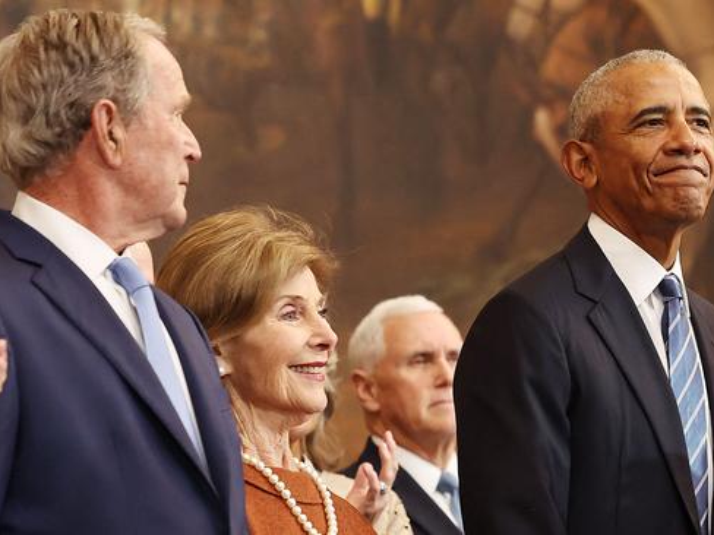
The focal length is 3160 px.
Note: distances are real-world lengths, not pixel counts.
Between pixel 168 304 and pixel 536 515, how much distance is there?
3.75 ft

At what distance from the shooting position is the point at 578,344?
24.8 feet

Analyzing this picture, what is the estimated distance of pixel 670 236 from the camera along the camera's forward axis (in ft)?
26.4

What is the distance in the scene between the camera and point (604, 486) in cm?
742

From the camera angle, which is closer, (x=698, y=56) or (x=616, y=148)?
(x=616, y=148)

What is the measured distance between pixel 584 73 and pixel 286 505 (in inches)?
525

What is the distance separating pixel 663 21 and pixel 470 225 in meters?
2.11

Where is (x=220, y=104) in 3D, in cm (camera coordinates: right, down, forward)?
(-82, -98, 1905)

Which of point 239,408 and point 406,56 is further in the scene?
point 406,56

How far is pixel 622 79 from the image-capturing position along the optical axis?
26.9 ft

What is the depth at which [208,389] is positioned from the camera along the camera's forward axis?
6389 millimetres

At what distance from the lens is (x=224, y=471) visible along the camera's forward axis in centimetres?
618

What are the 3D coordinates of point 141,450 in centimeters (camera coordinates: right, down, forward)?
(-40, 34, 588)

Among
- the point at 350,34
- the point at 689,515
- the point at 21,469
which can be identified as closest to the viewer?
the point at 21,469

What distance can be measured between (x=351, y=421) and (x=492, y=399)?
38.5 ft

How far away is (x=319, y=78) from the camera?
1975cm

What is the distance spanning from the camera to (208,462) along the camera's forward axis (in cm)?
619

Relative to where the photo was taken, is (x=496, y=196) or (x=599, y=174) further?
(x=496, y=196)

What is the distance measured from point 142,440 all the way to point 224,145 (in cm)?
1321

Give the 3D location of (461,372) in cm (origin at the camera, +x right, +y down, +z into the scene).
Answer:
(26, 26, 780)

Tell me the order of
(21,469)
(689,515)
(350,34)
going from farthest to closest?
1. (350,34)
2. (689,515)
3. (21,469)

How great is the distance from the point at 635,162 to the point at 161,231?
183cm

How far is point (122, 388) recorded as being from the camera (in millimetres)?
5934
